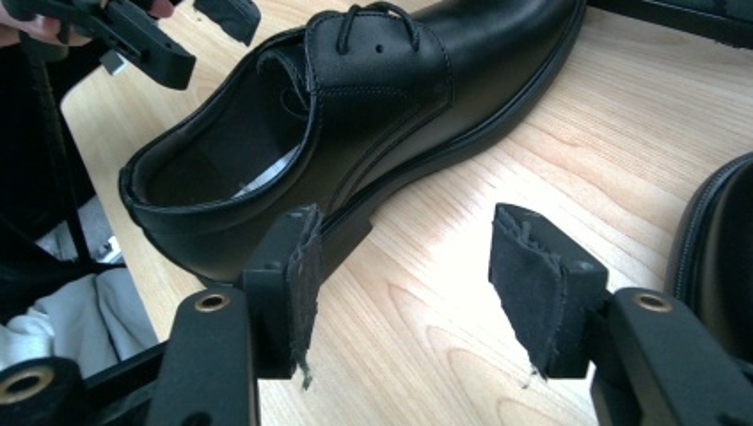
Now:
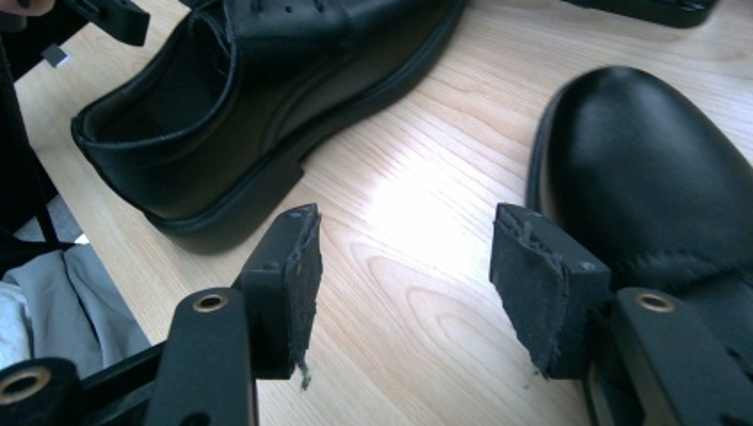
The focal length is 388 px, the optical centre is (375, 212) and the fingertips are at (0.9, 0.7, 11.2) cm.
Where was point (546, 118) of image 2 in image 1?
[710, 194]
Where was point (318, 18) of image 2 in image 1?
[412, 59]
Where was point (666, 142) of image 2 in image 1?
out of view
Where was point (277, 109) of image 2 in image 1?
[356, 166]
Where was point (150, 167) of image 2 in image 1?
[204, 233]
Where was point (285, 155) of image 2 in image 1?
[355, 211]
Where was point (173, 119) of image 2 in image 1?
[235, 165]
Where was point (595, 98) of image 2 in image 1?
out of view
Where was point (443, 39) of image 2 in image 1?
[547, 79]
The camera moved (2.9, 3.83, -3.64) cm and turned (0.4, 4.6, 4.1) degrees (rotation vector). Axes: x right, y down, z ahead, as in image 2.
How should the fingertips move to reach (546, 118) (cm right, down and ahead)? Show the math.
In image 1: (710, 194)
Lens distortion: small
Without the rotation = (710, 194) rotated by (-0.4, -4.6, -4.1) degrees = (657, 176)
Shift in x = 657 - 546 = 111 px
Pixels from centre = 657 - 375 = 282 px
Depth = (focal length × move right - pixels from centre × move ahead) / shift = (388 × 2.9 - 282 × (-3.64)) / 111 = (1125.2 - (-1026.48)) / 111 = 2151.68 / 111 = 19.4 cm
Right of the camera = (x - centre x) × depth / focal length = (546 - 375) × 19.4 / 388 = 8.5 cm
Down from the camera = (y - centre y) × depth / focal length = (118 - 212) × 19.4 / 388 = -4.7 cm
From the fingertips = (right, down, depth) - fingertips = (8.5, -4.7, 19.4) - (0.9, 0.7, 11.2) = (7.6, -5.4, 8.2) cm
If I closed now, would that point be between the fingertips? no
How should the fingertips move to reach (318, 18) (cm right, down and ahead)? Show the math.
In image 1: (412, 59)
Lens distortion: small
Without the rotation = (412, 59) rotated by (-0.4, -4.6, -4.1) degrees = (370, 61)
Shift in x = 370 - 318 = 52 px
Pixels from centre = 370 - 375 = -5 px
Depth = (focal length × move right - pixels from centre × move ahead) / shift = (388 × 2.9 - (-5) × (-3.64)) / 52 = (1125.2 - 18.2) / 52 = 1107 / 52 = 21.3 cm
Right of the camera ≈ -3.1 cm
Down from the camera ≈ -10.8 cm
From the fingertips = (right, down, depth) - fingertips = (-3.1, -10.8, 21.3) - (0.9, 0.7, 11.2) = (-4.0, -11.5, 10.1) cm
If I closed now, would that point be between the fingertips? no
